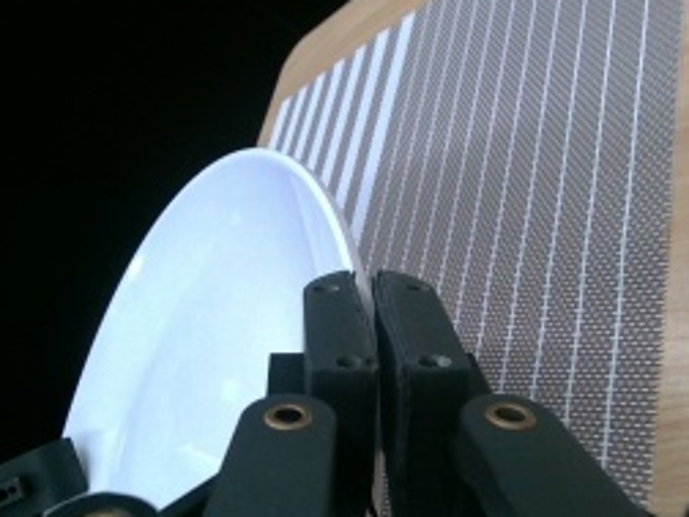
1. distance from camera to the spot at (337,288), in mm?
about 98 mm
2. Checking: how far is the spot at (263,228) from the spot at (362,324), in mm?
about 120 mm
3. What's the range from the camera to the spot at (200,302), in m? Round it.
about 0.23 m
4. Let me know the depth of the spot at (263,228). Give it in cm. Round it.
about 20 cm
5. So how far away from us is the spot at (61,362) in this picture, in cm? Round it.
about 95 cm
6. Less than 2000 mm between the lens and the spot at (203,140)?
yes
